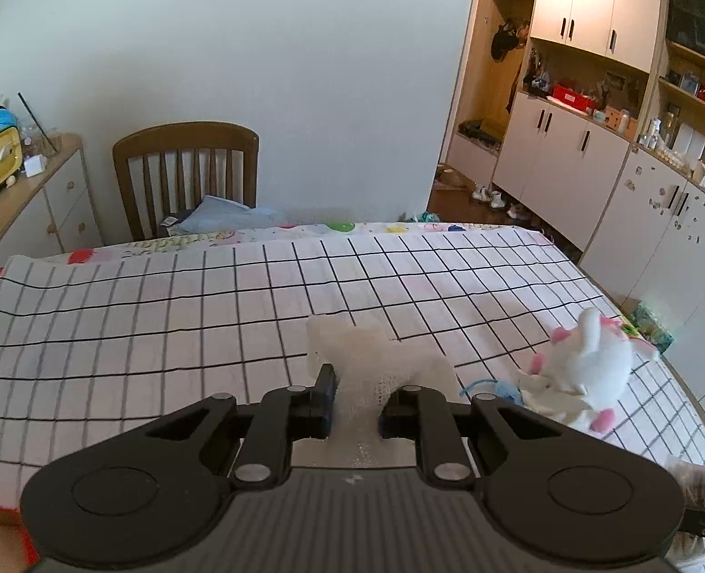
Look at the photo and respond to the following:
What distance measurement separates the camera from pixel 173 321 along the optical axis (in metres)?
0.31

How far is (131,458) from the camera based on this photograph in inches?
2.09

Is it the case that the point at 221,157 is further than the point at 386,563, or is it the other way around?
the point at 221,157

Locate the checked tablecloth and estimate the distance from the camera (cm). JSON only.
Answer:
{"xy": [175, 315], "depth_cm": 31.4}

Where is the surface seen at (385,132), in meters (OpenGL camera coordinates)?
(0.116, 0.540, -1.105)

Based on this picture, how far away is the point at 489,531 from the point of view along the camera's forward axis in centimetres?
4.2

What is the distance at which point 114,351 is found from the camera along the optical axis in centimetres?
26.7

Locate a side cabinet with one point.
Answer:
(34, 201)

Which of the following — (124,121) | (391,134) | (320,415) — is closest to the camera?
(320,415)

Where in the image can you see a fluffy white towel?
[379,359]

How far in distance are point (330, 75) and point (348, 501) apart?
1101mm

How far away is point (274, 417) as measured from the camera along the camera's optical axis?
8.1cm

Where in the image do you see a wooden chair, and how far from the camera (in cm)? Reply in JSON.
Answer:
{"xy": [191, 135], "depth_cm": 78.9}

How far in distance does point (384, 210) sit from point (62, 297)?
116.9 centimetres

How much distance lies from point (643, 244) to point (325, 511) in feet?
6.94

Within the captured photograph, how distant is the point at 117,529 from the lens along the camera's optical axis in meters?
0.03

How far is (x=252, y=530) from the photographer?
0.04 metres

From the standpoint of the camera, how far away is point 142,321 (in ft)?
0.99

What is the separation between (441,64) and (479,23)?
197.2 centimetres

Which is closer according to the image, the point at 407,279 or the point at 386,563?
the point at 386,563

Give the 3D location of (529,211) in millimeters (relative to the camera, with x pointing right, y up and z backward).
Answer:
(1333, 570, -2271)
